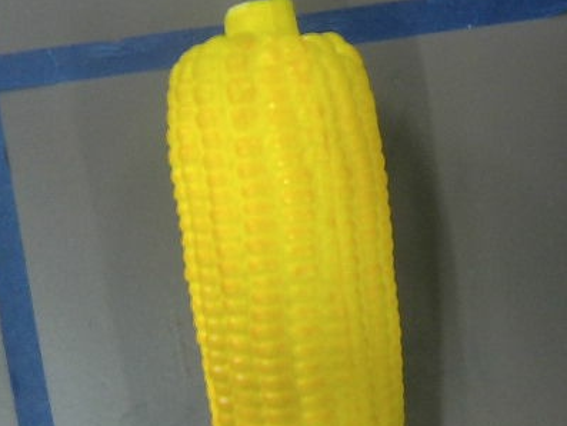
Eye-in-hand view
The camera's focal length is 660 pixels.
Prompt: i need the depth for the surface at <542, 133>
Response: 7.2 inches.

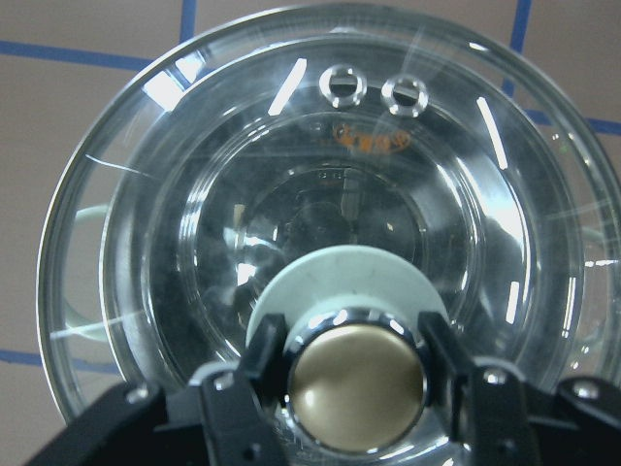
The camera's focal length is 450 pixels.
Prompt: i need the depth for the surface at <384, 416>
Response: 5.2 inches.

